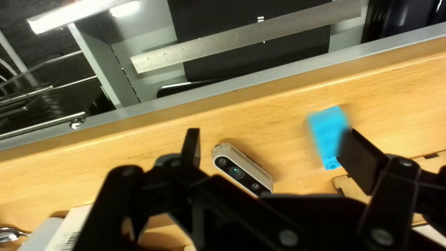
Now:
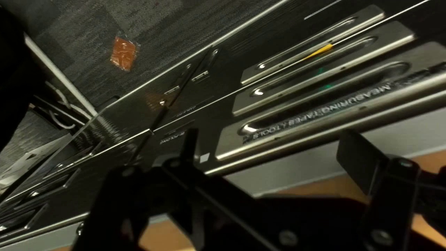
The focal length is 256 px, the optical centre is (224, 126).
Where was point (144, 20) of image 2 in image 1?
out of view
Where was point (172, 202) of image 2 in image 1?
on the gripper
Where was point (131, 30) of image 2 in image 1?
out of view
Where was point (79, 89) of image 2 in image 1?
[10, 40]
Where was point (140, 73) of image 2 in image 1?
hidden
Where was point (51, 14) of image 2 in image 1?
out of view
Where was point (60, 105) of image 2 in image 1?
out of view
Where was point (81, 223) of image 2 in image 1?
[78, 122]
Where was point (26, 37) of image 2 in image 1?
out of view
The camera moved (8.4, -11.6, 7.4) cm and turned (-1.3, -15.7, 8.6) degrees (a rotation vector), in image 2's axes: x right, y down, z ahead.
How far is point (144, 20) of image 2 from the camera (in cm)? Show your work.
Match in image 1: out of view, so can't triangulate
Depth by eye ≈ 116.9 cm
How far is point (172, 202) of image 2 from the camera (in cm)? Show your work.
Match in image 1: it moves with the camera, so can't triangulate
Depth by eye ≈ 11.6 cm
